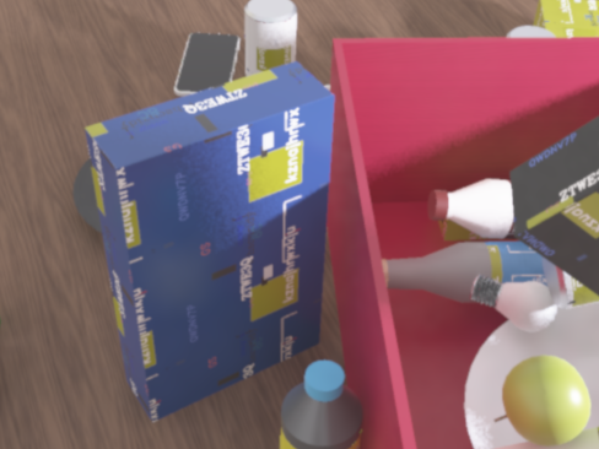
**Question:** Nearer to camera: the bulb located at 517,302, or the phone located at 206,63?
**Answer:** bulb

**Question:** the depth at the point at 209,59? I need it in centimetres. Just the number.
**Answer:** 129.5

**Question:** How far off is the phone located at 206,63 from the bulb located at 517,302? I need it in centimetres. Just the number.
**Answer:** 64.0

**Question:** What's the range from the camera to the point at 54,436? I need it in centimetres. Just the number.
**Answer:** 84.4

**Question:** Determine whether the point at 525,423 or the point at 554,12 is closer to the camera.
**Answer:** point at 525,423

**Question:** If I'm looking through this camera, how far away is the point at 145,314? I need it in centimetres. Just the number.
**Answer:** 76.1

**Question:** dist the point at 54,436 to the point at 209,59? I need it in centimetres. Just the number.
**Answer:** 62.5

